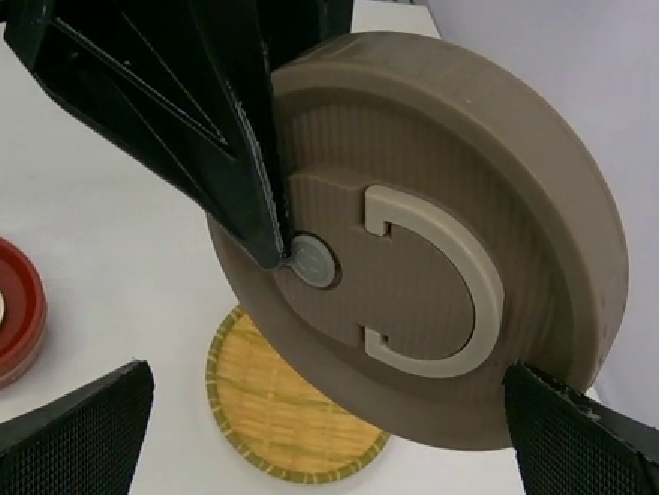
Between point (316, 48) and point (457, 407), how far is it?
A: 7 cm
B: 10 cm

B

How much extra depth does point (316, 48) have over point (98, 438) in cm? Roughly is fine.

2 cm

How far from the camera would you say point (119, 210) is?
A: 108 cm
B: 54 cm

B

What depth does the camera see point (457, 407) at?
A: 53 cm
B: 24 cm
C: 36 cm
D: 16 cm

D

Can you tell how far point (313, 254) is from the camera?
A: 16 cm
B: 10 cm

A

